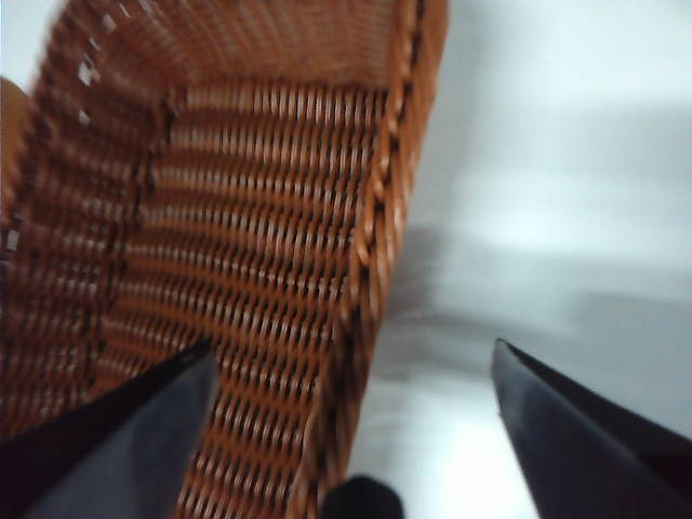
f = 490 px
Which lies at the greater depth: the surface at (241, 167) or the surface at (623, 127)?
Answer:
surface at (241, 167)
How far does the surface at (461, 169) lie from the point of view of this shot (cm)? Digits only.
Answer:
21.1
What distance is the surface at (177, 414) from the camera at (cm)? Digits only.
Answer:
10.2
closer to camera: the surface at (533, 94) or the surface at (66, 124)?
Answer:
surface at (533, 94)
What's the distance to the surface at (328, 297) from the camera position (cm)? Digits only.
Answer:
22.0
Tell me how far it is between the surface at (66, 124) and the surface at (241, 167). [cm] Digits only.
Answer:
8.5
